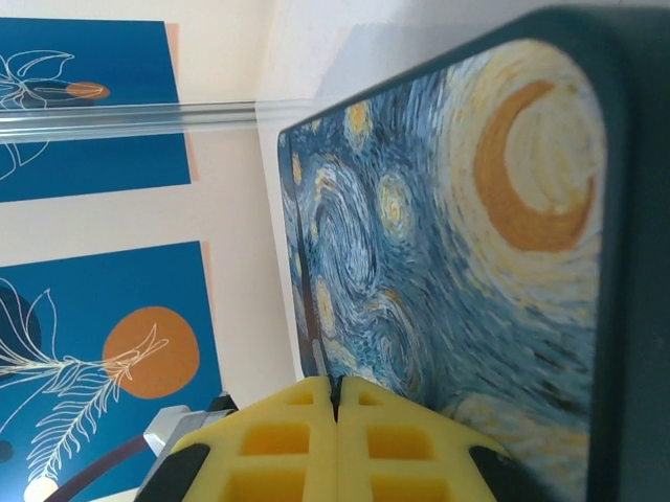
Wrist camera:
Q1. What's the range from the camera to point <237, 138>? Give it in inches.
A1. 31.5 inches from the camera.

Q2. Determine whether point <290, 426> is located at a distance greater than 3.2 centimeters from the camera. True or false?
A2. true

